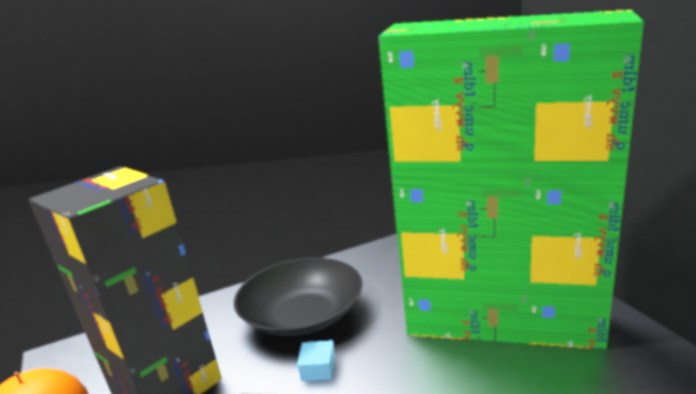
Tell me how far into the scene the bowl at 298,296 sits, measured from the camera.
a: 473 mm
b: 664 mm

b: 664 mm

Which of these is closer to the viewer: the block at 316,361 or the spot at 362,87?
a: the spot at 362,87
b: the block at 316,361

b: the block at 316,361

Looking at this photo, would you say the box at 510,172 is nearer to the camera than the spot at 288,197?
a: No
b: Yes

b: Yes

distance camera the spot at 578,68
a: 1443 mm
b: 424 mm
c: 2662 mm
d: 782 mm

b: 424 mm

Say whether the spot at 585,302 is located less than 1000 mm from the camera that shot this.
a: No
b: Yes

b: Yes

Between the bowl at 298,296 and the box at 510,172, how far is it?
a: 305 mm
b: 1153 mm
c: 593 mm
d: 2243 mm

a: 305 mm

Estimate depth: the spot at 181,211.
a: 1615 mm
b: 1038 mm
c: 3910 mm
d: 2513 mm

d: 2513 mm

